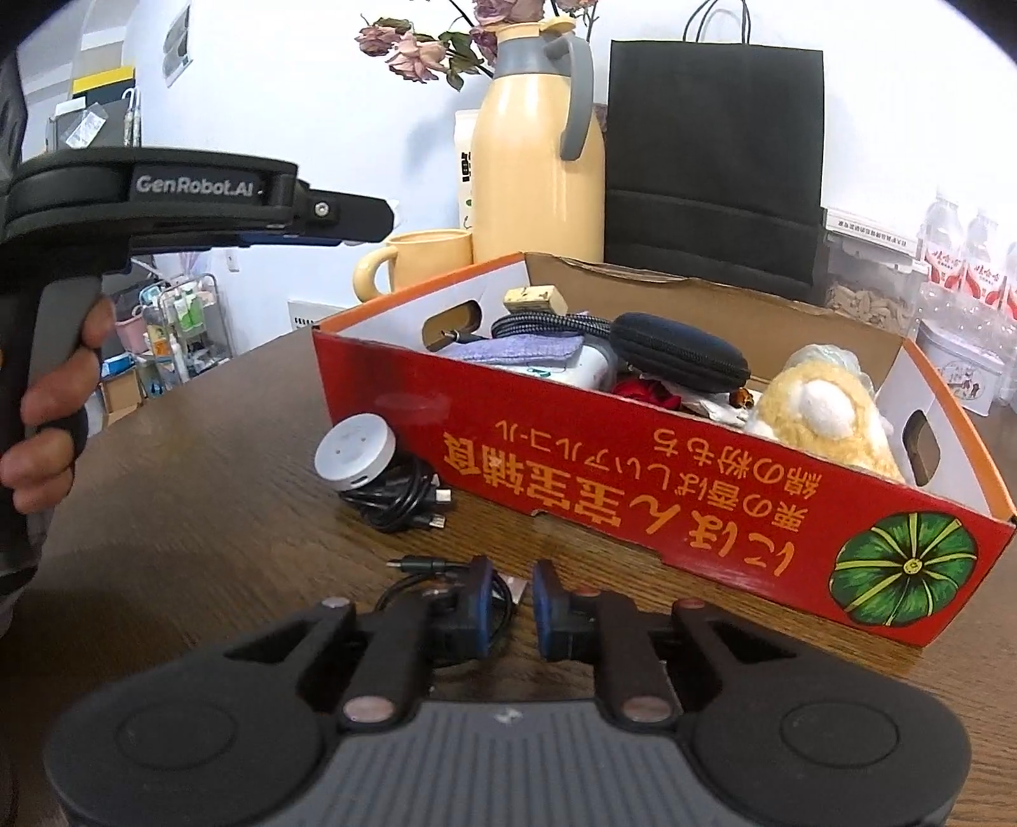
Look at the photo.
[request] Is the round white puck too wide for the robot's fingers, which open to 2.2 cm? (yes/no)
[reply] yes
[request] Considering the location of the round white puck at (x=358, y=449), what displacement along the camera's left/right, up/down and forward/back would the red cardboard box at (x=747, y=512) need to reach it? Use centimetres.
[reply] 15.3 to the left, 2.3 up, 6.2 forward
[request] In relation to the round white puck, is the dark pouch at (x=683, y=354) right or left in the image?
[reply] right
